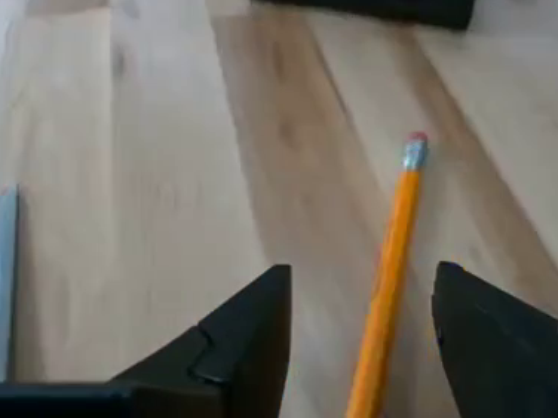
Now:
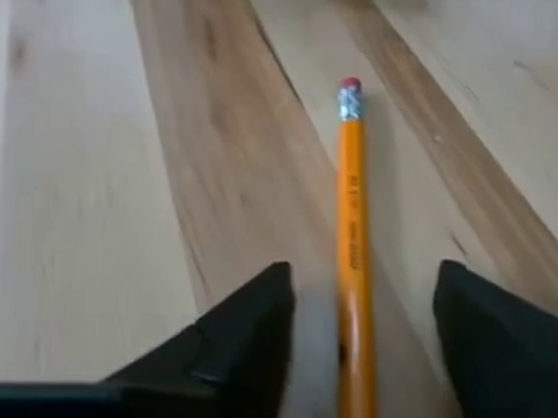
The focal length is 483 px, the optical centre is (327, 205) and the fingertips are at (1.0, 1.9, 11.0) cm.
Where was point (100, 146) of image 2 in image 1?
[190, 155]
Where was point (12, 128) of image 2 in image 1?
[119, 130]
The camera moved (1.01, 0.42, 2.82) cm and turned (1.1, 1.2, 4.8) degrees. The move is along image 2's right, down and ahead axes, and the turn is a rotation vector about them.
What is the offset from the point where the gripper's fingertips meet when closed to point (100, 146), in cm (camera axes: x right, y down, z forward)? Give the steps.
Same point in image 1: (190, 155)
Lens distortion: small
With the camera's turn undone = (190, 155) rotated by (-1.1, -1.2, -4.8) degrees = (176, 176)
Parallax in x = 176 - 100 = 76 px
Pixels from centre = 176 - 327 = -151 px
Depth = (focal length · move right - pixels from centre · move ahead) / parallax = (483 · 1.01 - (-151) · 2.82) / 76 = (487.83 - (-425.82)) / 76 = 913.65 / 76 = 12.0 cm
Right of the camera = (x - centre x) · depth / focal length = (100 - 327) · 12.0 / 483 = -5.6 cm
Down from the camera = (y - centre y) · depth / focal length = (146 - 205) · 12.0 / 483 = -1.5 cm
Offset = (right, down, depth) - fingertips = (-5.6, -1.5, 12.0) - (1.0, 1.9, 11.0) = (-6.6, -3.4, 1.0) cm
Would closing now pinch that exact spot? no
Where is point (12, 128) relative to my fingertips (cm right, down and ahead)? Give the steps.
Same point in image 1: (119, 130)
Lens distortion: small
With the camera's turn undone = (119, 130) rotated by (-1.1, -1.2, -4.8) degrees = (102, 157)
Parallax in x = 102 - 12 = 90 px
Pixels from centre = 102 - 327 = -225 px
Depth = (focal length · move right - pixels from centre · move ahead) / parallax = (483 · 1.01 - (-225) · 2.82) / 90 = (487.83 - (-634.5)) / 90 = 1122.33 / 90 = 12.5 cm
Right of the camera = (x - centre x) · depth / focal length = (12 - 327) · 12.5 / 483 = -8.2 cm
Down from the camera = (y - centre y) · depth / focal length = (128 - 205) · 12.5 / 483 = -2.0 cm
Offset = (right, down, depth) - fingertips = (-8.2, -2.0, 12.5) - (1.0, 1.9, 11.0) = (-9.2, -3.9, 1.5) cm
Would closing now pinch that exact spot? no
